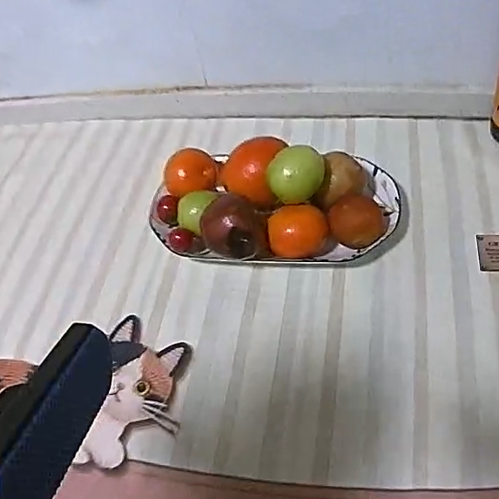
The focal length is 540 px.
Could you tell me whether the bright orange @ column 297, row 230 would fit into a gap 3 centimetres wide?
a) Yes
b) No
b
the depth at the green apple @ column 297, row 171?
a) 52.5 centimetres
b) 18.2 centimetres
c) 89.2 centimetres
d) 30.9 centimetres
a
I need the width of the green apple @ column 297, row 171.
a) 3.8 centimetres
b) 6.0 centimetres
b
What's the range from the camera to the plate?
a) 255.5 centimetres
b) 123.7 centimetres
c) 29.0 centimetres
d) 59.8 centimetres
d
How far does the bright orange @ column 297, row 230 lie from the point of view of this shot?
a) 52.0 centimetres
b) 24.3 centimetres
a
